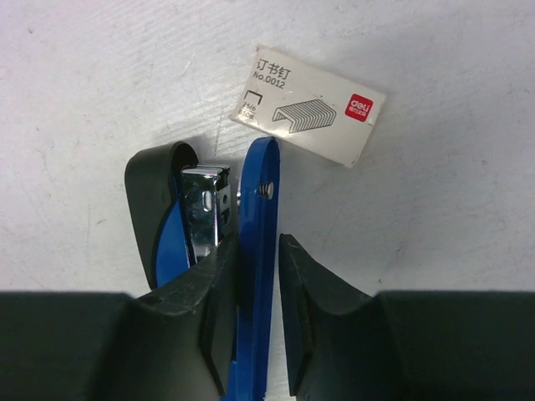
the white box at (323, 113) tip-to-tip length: 2 inches
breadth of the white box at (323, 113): 1 inch
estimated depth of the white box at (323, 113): 5 inches
